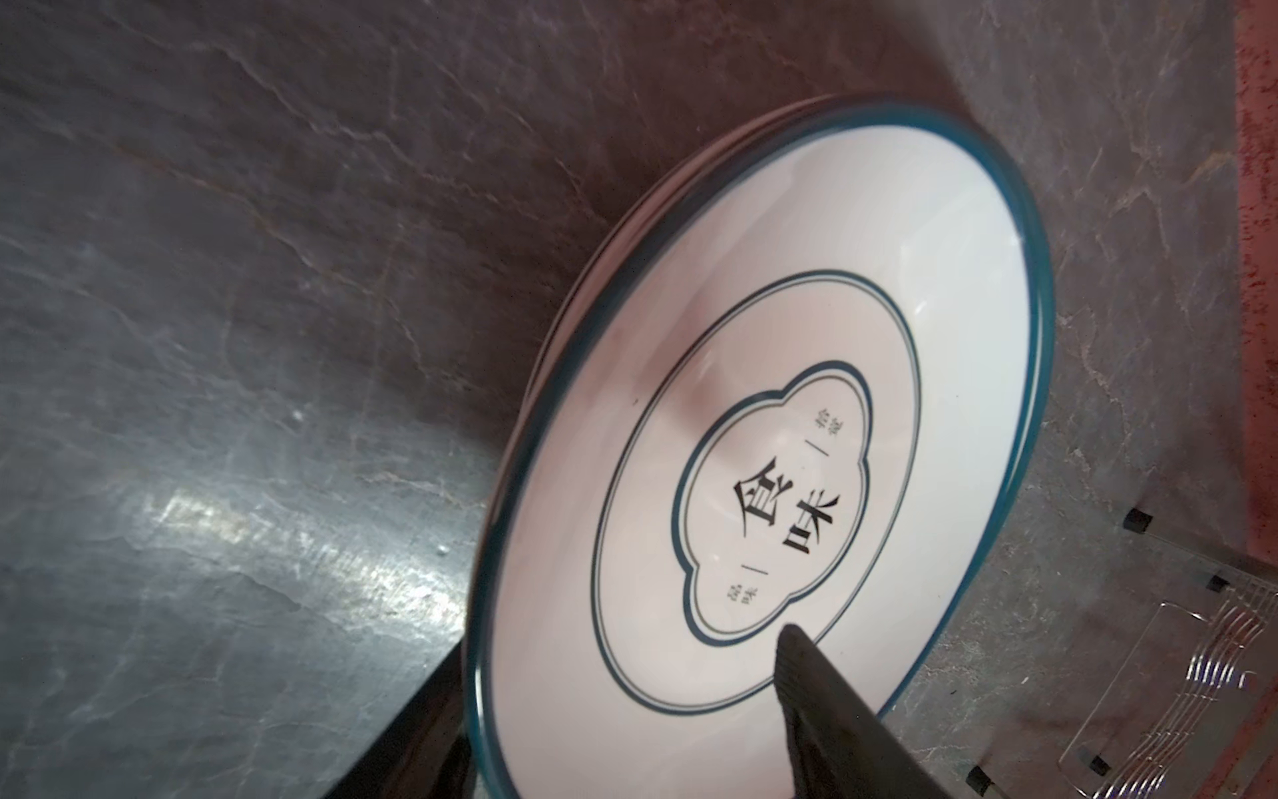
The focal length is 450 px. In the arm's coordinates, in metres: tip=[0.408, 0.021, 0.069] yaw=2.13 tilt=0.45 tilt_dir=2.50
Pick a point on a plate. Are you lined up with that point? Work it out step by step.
Plate: at (774, 439)
Going straight down, the gripper lands at: (608, 600)
Offset right in the image ≈ 0.057 m
Offset up in the image ≈ 0.025 m
Image right, in the arm's axes = (cos(yaw), sin(yaw)) = (cos(2.13), sin(2.13)) = (-0.531, 0.848)
Image up, in the arm's axes = (-sin(yaw), cos(yaw)) = (-0.848, -0.531)
Move = offset right × image right + offset up × image up = 0.057 × (-0.531, 0.848) + 0.025 × (-0.848, -0.531) = (-0.051, 0.035) m
New position = tip + move = (0.408, 0.021) + (-0.051, 0.035) = (0.357, 0.056) m
Distance to move = √((-0.051)² + 0.035²) = 0.062 m
Lined up (within 0.02 m)? 0.062 ≥ 0.02, so no
